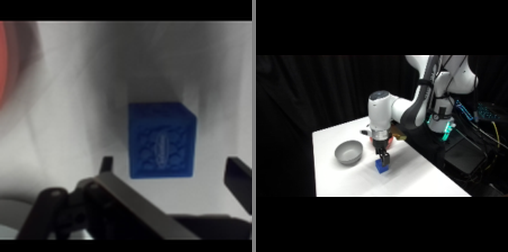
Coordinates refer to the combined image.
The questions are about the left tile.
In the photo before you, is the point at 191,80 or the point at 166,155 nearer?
the point at 166,155

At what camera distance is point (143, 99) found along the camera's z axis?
0.203 meters

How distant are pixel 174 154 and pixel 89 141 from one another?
0.090 metres

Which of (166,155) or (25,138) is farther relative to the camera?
(25,138)

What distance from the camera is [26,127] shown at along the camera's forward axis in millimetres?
213

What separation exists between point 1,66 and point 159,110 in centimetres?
15.0

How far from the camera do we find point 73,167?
0.740 ft

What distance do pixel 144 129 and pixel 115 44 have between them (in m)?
0.083

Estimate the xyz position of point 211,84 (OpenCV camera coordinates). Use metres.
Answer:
(0.080, -0.039, 0.198)

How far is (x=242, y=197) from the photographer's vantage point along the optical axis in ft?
0.407

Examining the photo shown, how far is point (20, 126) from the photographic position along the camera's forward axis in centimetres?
21.3

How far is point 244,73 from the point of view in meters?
0.195

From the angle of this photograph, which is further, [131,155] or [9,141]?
[9,141]

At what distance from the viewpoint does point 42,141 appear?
0.217 m

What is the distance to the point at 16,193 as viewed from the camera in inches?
9.28

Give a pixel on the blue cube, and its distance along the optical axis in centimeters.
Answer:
[162, 139], 16.8 centimeters

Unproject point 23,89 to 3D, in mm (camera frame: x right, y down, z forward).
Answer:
(-98, -35, 202)

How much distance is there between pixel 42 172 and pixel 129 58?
151 mm
